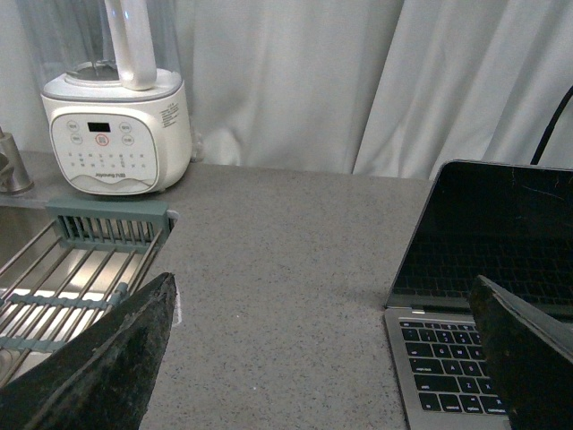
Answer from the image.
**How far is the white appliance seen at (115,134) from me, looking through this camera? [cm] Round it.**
52 cm.

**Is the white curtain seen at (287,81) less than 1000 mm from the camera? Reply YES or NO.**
YES.

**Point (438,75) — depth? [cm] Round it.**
63 cm.

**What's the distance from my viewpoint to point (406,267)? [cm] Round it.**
37 cm.

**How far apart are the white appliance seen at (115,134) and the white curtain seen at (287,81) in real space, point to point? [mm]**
298 mm.

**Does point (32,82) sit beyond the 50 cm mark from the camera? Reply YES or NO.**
YES.

